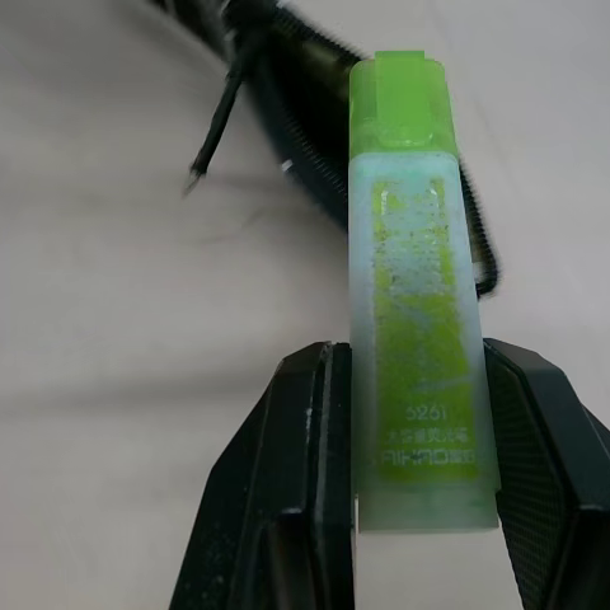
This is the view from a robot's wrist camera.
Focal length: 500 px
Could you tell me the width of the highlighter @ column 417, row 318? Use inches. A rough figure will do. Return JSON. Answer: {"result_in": 1}
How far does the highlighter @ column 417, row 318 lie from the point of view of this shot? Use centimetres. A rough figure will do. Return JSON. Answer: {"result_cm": 9}
